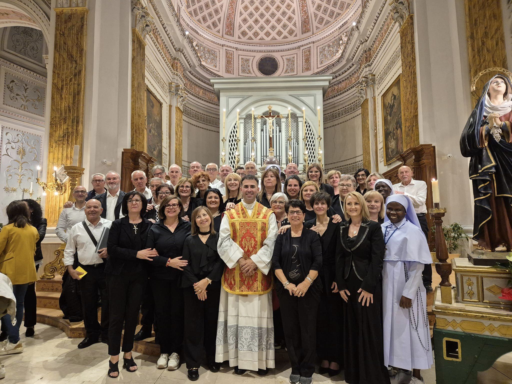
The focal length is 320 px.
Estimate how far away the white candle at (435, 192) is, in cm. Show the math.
Opposite edges: (434, 178), (436, 203)
True size ≈ 24.0 cm
Size in the image = √((436 - 434)² + (203 - 178)²) = 25 px
Depth = focal length · true size / size in the image = 320 · 24.0 / 25 = 307.2 cm
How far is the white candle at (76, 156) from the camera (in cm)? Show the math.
Opposite edges: (76, 144), (75, 166)
True size ≈ 36.3 cm
Size in the image = √((76 - 75)² + (166 - 144)²) = 22 px
Depth = focal length · true size / size in the image = 320 · 36.3 / 22 = 528.0 cm
